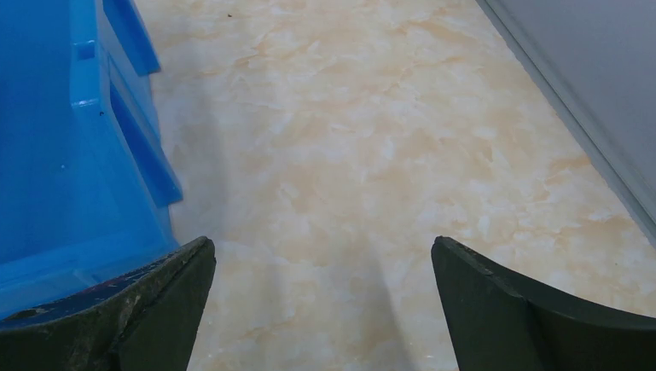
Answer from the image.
[request] Please tell me the depth of the grey side wall near column 622, row 72 as seen from the camera.
[A] 162 mm
[B] 301 mm
[reply] [B]
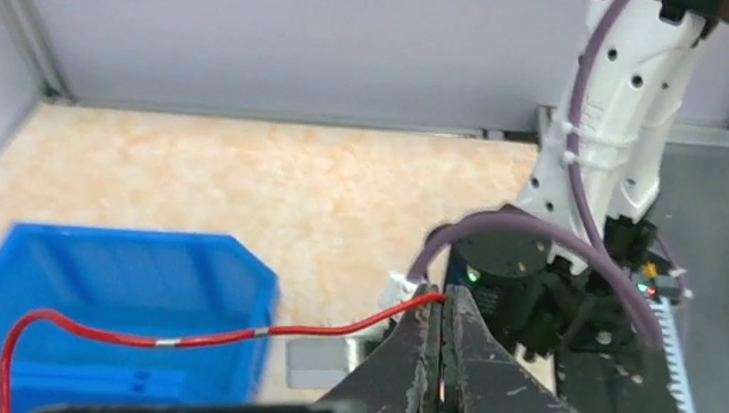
[request] Please tell me the depth of pixel column 42, row 134 as seen from the camera.
[A] 422 mm
[B] 883 mm
[reply] [B]
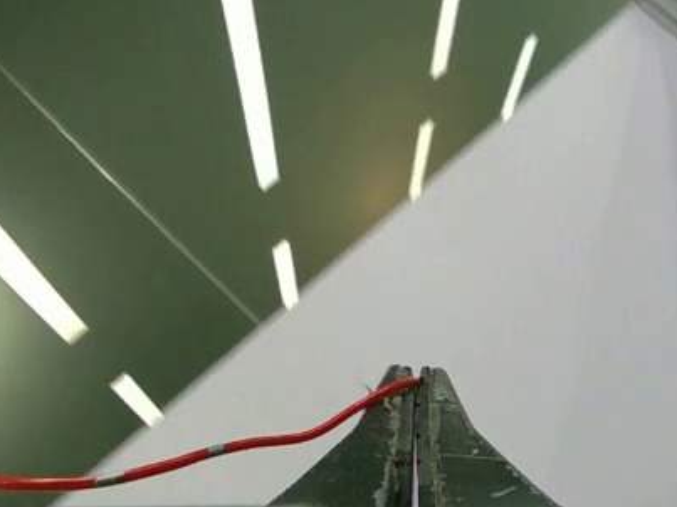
[request] Please tell me the depth of pixel column 519, row 54 as seen from the camera.
[A] 776 mm
[B] 1352 mm
[reply] [B]
